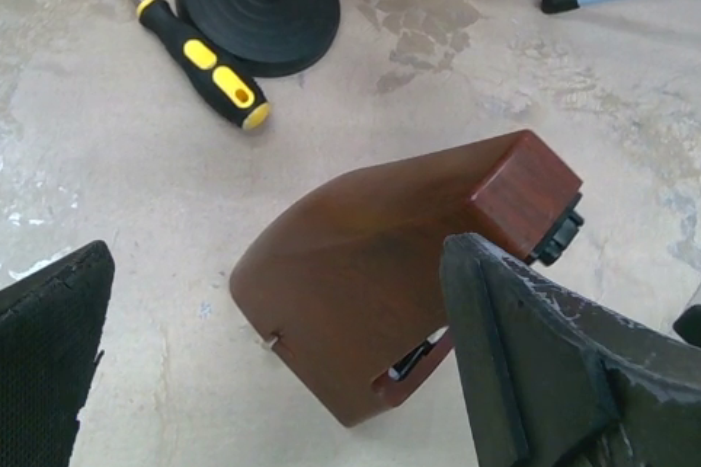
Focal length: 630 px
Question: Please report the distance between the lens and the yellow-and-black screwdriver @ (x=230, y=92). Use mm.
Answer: 358

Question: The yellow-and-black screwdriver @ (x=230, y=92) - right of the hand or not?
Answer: no

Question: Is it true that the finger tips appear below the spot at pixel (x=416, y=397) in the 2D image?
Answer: no

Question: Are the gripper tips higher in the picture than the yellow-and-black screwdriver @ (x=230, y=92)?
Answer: no

